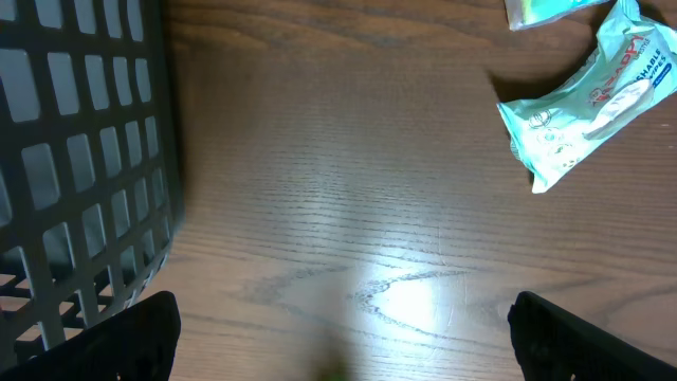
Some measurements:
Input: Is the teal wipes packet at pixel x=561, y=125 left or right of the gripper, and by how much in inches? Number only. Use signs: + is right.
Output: +5
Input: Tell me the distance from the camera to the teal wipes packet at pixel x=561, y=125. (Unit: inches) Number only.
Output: 8
